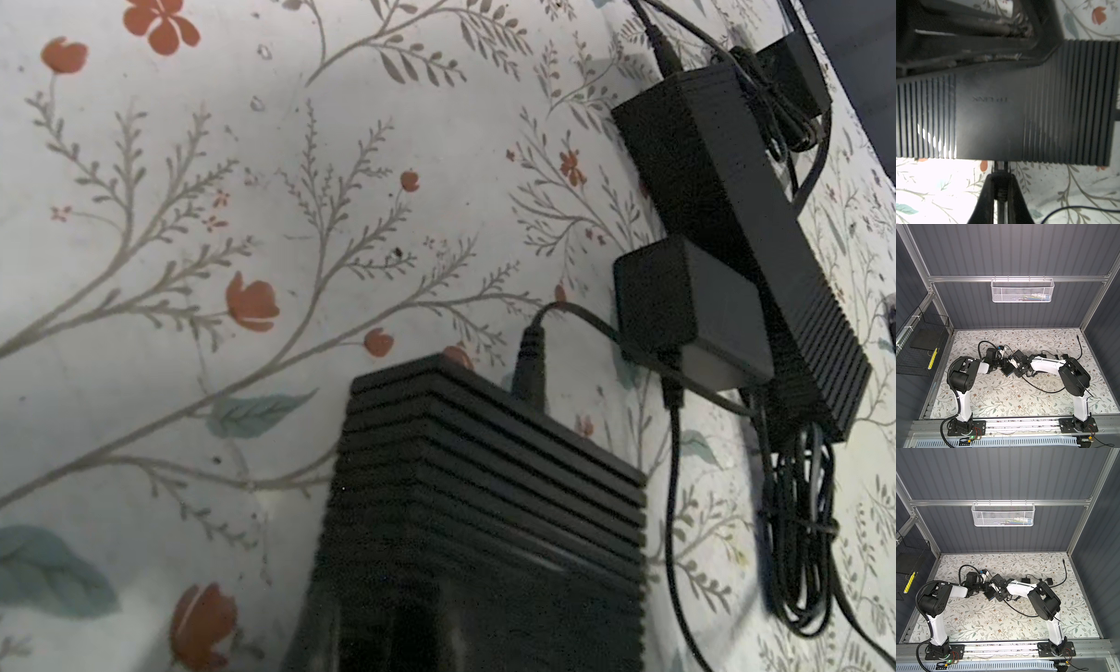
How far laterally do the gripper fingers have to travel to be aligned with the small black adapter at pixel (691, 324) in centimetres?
right by 9.2 cm
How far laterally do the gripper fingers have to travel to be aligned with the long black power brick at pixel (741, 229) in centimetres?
right by 13.3 cm
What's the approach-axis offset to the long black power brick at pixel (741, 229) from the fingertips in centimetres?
14.7 cm
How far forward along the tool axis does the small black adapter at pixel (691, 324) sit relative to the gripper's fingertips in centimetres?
9.6 cm
